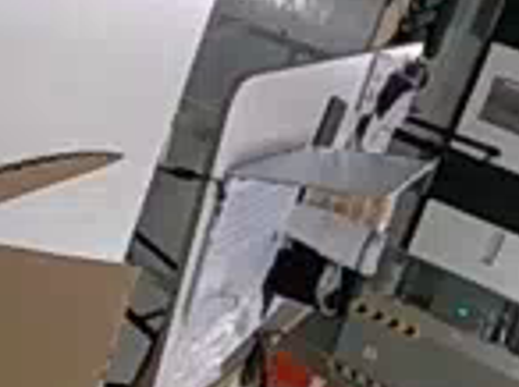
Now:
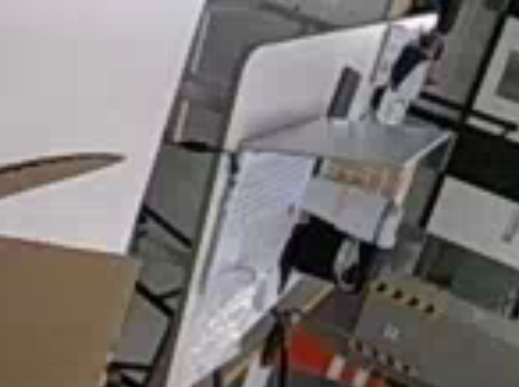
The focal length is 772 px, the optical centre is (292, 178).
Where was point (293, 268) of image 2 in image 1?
[275, 293]
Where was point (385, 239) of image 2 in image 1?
[367, 267]
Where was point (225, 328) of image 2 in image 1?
[207, 353]
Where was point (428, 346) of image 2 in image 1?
[407, 367]
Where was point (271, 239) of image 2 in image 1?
[255, 265]
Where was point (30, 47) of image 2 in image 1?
[32, 91]
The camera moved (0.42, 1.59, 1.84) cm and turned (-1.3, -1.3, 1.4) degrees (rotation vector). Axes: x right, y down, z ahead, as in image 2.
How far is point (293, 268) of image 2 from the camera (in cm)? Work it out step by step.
Same point in image 1: (275, 293)
Lens distortion: small
Without the rotation = (275, 293) rotated by (1.3, 1.3, -1.4) degrees = (295, 275)
Parallax in y = 275 - 268 = 7 px, too small to triangulate
Depth by eye: about 159.8 cm
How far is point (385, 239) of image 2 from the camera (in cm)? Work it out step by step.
Same point in image 1: (367, 267)
Lens distortion: small
Without the rotation = (367, 267) rotated by (1.3, 1.3, -1.4) degrees = (386, 247)
Parallax in y = 247 - 239 = 8 px, too small to triangulate
Depth by eye: about 146.1 cm
